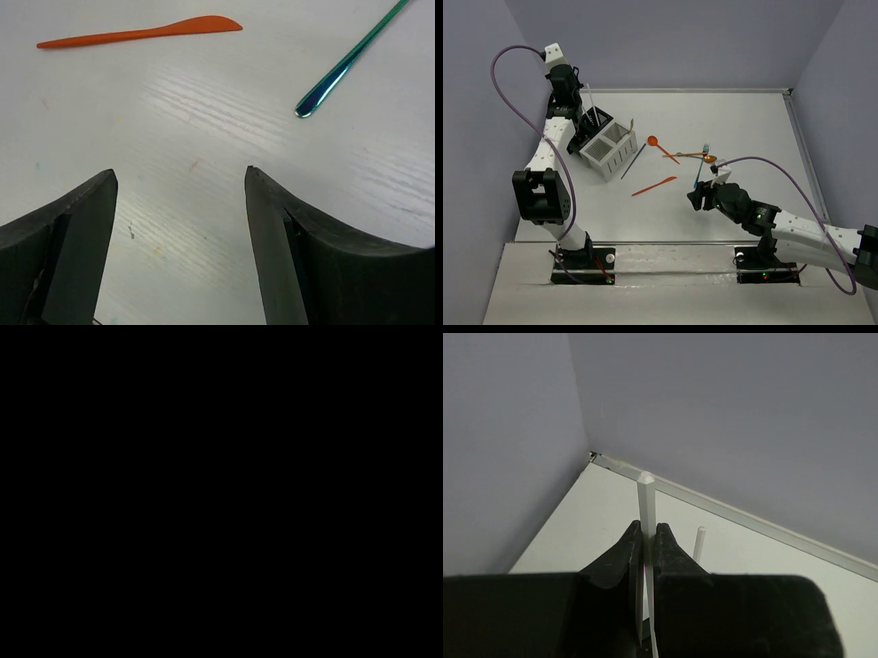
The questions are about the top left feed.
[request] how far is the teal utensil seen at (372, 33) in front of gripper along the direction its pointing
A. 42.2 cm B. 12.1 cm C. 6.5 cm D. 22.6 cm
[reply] B
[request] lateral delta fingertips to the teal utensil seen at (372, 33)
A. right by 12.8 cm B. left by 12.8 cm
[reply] A
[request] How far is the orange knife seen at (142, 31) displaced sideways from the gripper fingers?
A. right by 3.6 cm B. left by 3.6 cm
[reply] B
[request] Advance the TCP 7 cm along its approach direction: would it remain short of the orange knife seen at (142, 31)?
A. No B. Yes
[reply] B
